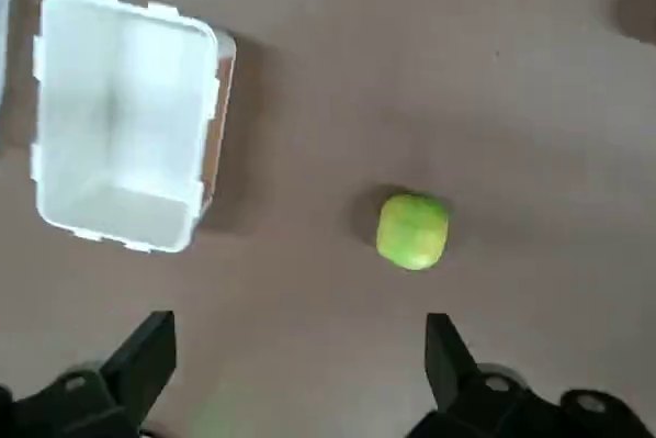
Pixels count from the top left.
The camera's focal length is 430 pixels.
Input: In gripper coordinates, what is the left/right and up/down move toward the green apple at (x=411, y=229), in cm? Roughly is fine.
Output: Move 9 centimetres right and 4 centimetres down.
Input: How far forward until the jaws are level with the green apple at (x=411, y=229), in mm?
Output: Still 283 millimetres.
